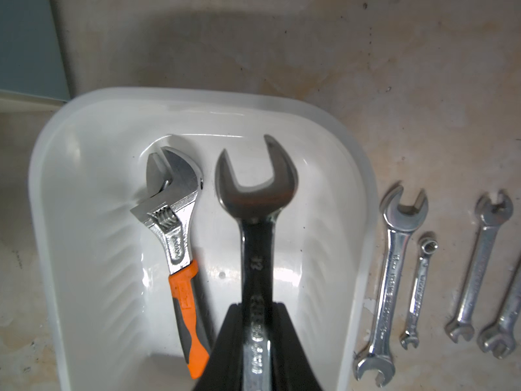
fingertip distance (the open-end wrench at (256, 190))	5.7 cm
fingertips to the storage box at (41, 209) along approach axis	2.5 cm
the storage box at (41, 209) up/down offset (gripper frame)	3.6 cm up
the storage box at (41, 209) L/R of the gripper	left
